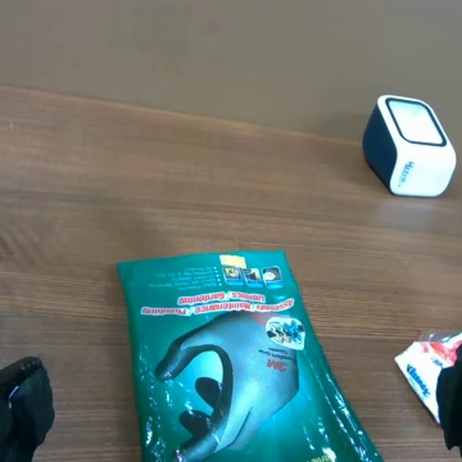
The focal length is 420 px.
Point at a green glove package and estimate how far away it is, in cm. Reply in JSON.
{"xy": [240, 399], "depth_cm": 24.6}
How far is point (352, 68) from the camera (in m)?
0.58
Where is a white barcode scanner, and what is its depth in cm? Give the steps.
Location: (406, 143)
Endpoints: (363, 145), (451, 145)
Span in the image = 451 - 363 = 88 px
Real span ≈ 11.1 cm
Depth = focal length × real span / span in the image = 420 × 11.1 / 88 = 53.0 cm
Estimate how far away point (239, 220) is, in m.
0.42
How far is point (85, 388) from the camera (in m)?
0.25
